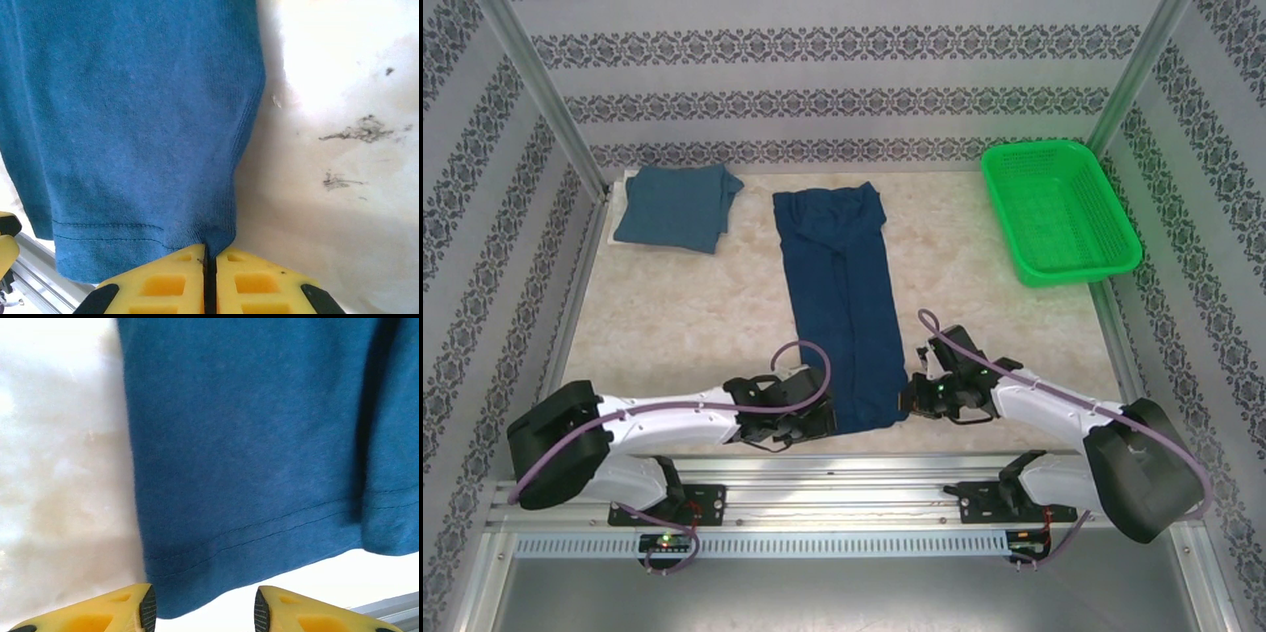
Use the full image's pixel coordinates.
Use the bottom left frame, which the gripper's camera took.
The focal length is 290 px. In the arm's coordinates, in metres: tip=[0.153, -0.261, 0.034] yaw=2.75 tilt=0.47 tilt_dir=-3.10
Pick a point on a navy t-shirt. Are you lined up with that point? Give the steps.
Navy t-shirt: pixel (266, 448)
Going straight down, the gripper lands at: (188, 575)
Error right in the image ≈ 0.034 m
Error up in the image ≈ 0.046 m
Image right, in the arm's axes = (cos(yaw), sin(yaw)) = (cos(2.75), sin(2.75)) = (-0.924, 0.382)
Image up, in the arm's axes = (-sin(yaw), cos(yaw)) = (-0.382, -0.924)
Move = error right × image right + error up × image up = 0.034 × (-0.924, 0.382) + 0.046 × (-0.382, -0.924) = (-0.049, -0.030) m
Target = tip + move = (0.153, -0.261) + (-0.049, -0.030) = (0.104, -0.291) m
Distance to move = √((-0.049)² + (-0.030)²) = 0.057 m
Lined up (within 0.02 m)? 0.057 ≥ 0.02, so no
